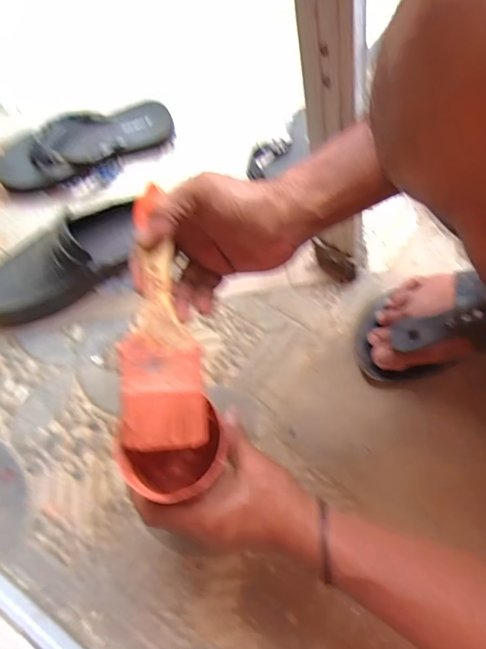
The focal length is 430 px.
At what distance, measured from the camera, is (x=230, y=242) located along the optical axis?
1.113ft

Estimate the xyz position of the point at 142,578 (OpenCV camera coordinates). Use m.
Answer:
(-0.102, 0.258, 0.439)

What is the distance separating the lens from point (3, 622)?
415mm

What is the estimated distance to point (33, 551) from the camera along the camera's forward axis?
448 millimetres

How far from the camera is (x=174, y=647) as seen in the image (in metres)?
0.417

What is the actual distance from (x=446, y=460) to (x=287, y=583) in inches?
8.60

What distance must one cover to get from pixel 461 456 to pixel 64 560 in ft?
1.451

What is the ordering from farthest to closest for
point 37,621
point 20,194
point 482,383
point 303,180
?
point 20,194
point 482,383
point 37,621
point 303,180

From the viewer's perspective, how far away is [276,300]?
54.1 cm

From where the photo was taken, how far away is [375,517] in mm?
451

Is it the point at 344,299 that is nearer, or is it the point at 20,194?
the point at 344,299

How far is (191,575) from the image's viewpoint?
0.437 metres

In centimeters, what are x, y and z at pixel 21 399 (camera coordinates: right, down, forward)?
(-25.7, 8.7, 50.8)

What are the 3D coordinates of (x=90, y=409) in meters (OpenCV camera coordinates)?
(-0.176, 0.098, 0.503)

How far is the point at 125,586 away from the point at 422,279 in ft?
1.544

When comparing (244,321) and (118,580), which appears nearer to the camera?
(118,580)

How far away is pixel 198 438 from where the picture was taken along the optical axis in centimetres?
34.0

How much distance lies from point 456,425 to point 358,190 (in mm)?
312

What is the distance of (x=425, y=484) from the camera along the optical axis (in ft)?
1.514

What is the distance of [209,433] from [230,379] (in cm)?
16.6

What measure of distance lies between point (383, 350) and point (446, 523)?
0.192 m

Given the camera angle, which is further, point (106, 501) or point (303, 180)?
point (106, 501)

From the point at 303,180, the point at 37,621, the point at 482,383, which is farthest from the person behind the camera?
the point at 482,383
